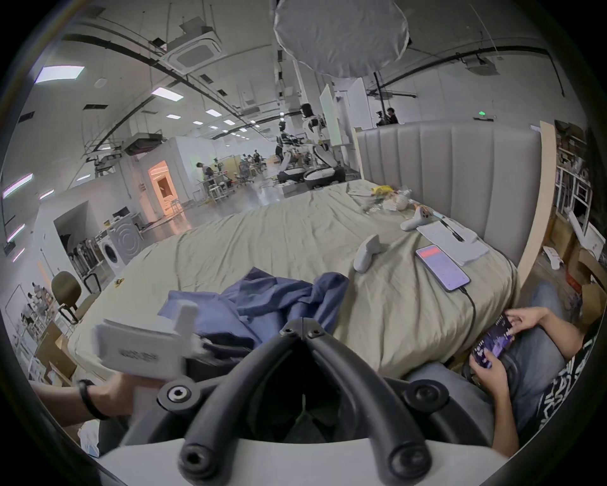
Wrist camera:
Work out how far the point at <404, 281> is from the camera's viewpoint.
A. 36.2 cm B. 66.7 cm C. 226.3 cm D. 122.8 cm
A
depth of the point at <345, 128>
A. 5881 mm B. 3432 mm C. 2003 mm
B
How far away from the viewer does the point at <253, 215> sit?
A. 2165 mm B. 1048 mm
B
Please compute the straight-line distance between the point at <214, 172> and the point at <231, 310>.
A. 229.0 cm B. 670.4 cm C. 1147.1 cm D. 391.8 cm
B
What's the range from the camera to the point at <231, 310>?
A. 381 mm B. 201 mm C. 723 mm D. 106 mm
A
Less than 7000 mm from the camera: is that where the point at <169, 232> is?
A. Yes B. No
A
